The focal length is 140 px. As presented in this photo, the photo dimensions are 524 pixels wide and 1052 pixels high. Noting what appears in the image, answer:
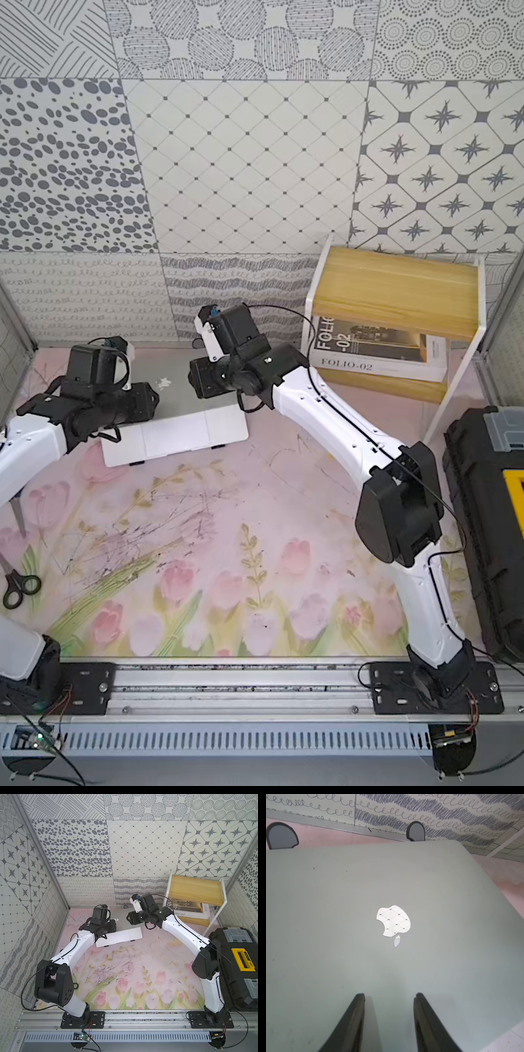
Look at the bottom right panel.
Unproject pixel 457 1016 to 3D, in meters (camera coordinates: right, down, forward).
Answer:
(0.046, 0.065, 0.111)

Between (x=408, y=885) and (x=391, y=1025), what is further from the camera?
(x=408, y=885)

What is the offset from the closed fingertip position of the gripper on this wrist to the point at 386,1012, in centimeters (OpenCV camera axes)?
(-0.2, 1.0, 0.6)

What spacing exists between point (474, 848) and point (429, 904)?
42.7 centimetres

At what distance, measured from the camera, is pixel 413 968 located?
122mm

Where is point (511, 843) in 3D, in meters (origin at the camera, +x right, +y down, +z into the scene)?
(0.364, -0.234, 0.464)

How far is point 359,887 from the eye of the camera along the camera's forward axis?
147mm

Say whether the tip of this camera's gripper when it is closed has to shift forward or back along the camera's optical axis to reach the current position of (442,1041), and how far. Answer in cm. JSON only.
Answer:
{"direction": "back", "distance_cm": 3.5}

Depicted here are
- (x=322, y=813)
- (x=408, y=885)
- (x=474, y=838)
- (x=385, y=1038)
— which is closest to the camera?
(x=385, y=1038)

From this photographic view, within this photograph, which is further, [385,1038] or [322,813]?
[322,813]

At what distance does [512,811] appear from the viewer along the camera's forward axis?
0.360 metres

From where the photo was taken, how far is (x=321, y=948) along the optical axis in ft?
0.365

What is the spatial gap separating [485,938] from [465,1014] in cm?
7.6

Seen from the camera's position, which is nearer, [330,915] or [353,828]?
[330,915]

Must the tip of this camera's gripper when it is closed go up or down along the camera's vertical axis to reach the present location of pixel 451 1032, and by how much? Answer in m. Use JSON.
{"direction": "down", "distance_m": 0.023}

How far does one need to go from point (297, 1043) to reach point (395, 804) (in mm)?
395

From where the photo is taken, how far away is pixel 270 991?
9.2 centimetres

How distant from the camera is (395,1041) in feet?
0.313

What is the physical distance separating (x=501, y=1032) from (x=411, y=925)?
102 mm

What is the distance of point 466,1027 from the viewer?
0.352ft

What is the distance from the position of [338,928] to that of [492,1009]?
139 millimetres

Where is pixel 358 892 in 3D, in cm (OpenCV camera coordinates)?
(-3.7, -2.9, 14.4)

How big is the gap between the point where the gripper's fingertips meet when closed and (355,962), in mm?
38

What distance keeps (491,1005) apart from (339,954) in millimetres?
128

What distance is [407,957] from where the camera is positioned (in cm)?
12.5

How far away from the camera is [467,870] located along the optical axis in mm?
205

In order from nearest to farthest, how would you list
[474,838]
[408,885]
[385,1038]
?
[385,1038], [408,885], [474,838]
